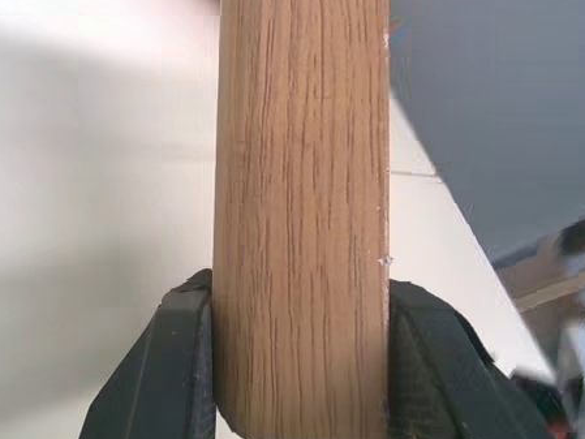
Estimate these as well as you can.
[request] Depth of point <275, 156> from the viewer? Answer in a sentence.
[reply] The depth is 8.3 cm.
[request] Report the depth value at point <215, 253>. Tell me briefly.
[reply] About 8.4 cm from the camera.
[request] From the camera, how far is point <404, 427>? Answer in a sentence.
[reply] It's 7.3 cm away.
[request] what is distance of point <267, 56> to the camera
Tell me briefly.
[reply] About 8.6 cm from the camera.
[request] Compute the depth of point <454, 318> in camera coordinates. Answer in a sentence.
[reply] It's roughly 7.6 cm from the lens.
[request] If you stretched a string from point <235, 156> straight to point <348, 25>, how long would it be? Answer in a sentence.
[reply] They're about 2.9 cm apart.
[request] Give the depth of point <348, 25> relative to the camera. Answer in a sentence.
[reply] That's 8.8 cm.
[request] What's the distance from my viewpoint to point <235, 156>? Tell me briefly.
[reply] Around 8.3 cm.
